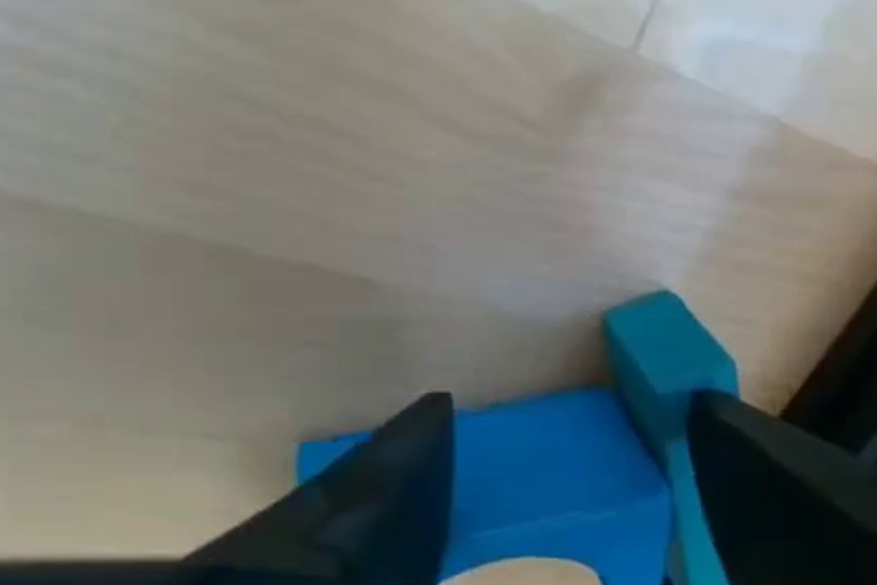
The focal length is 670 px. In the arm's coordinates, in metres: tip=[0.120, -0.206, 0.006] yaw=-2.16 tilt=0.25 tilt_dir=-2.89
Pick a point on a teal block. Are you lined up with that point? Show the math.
Teal block: at (662, 360)
Spot straight below the gripper: (535, 357)
Offset right in the picture ≈ 0.017 m
Offset up in the picture ≈ 0.008 m
Picture right, in the arm's axes = (cos(yaw), sin(yaw)) = (cos(-2.16), sin(-2.16)) = (-0.556, -0.831)
Picture up, in the arm's axes = (-sin(yaw), cos(yaw)) = (0.831, -0.556)
Move = offset right × picture right + offset up × picture up = 0.017 × (-0.556, -0.831) + 0.008 × (0.831, -0.556) = (-0.003, -0.019) m
Target = tip + move = (0.120, -0.206) + (-0.003, -0.019) = (0.117, -0.225) m
Distance to move = √((-0.003)² + (-0.019)²) = 0.019 m
Lined up (within 0.02 m)? 0.019 < 0.02, so yes
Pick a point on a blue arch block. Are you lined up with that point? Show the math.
Blue arch block: at (534, 488)
Spot straight below the gripper: (535, 357)
Offset right in the picture ≈ -0.005 m
Offset up in the picture ≈ -0.011 m
Picture right, in the arm's axes = (cos(yaw), sin(yaw)) = (cos(-2.16), sin(-2.16)) = (-0.556, -0.831)
Picture up, in the arm's axes = (-sin(yaw), cos(yaw)) = (0.831, -0.556)
Move = offset right × picture right + offset up × picture up = -0.005 × (-0.556, -0.831) + (-0.011) × (0.831, -0.556) = (-0.006, 0.010) m
Target = tip + move = (0.120, -0.206) + (-0.006, 0.010) = (0.114, -0.196) m
Distance to move = √((-0.006)² + 0.010²) = 0.012 m
Lined up (within 0.02 m)? 0.012 < 0.02, so yes
